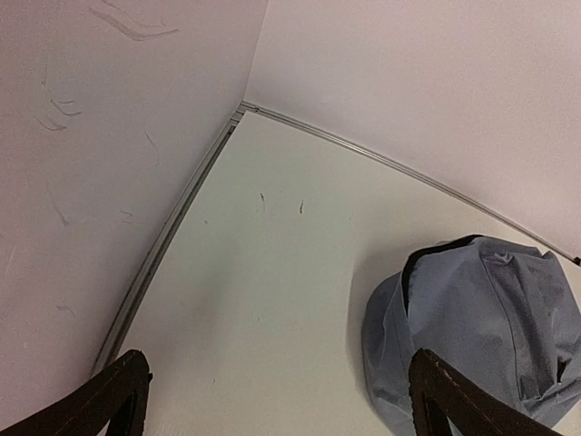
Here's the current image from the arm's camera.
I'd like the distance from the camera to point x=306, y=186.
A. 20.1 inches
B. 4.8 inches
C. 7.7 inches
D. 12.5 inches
A. 20.1 inches
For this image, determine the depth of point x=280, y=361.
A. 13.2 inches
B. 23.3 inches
A. 13.2 inches
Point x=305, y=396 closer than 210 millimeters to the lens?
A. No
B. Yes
A. No
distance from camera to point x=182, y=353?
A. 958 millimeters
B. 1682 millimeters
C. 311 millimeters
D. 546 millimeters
C. 311 millimeters
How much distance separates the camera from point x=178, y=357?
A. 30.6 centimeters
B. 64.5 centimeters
A. 30.6 centimeters
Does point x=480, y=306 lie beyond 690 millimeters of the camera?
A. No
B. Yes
A. No
